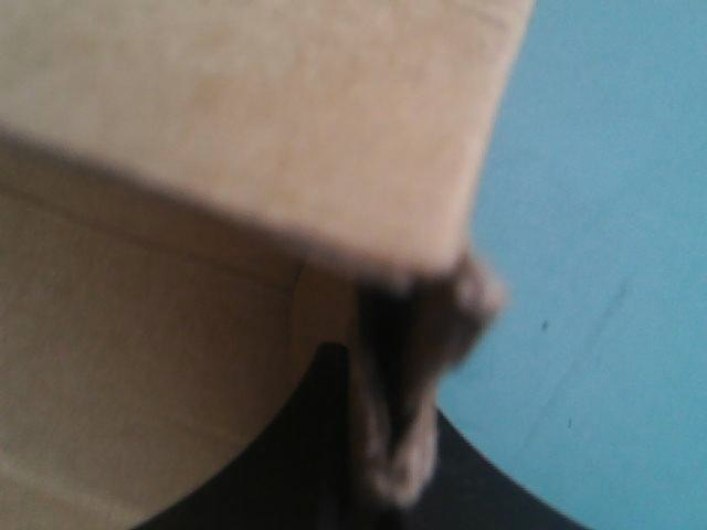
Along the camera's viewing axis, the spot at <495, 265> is 24.0 centimetres out.
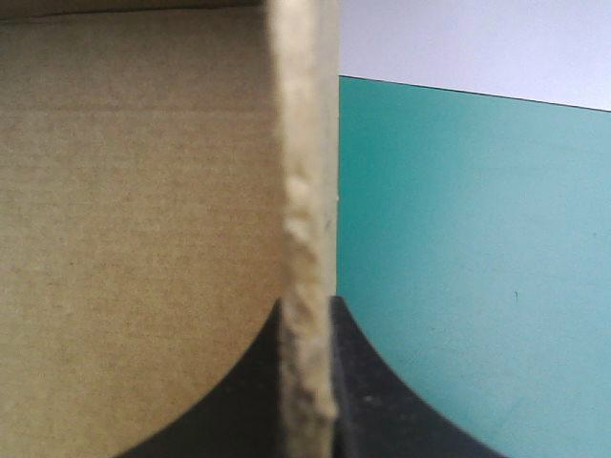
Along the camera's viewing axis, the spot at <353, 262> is 48.2 centimetres out.
